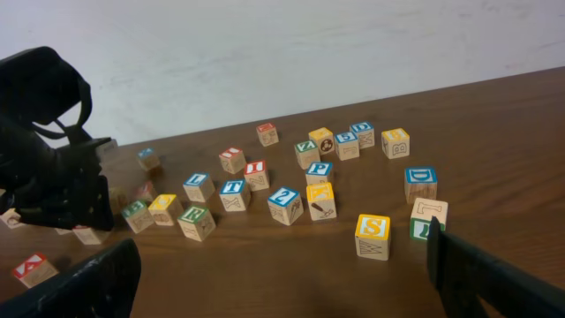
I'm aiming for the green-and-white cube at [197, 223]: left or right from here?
Should be left.

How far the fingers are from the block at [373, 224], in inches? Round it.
8 inches away.

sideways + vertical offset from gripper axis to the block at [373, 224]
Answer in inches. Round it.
You'd move 4 inches right and 4 inches down.

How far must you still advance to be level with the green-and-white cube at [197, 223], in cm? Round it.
21 centimeters.

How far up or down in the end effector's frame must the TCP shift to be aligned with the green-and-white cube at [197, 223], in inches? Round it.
Shift 6 inches down.

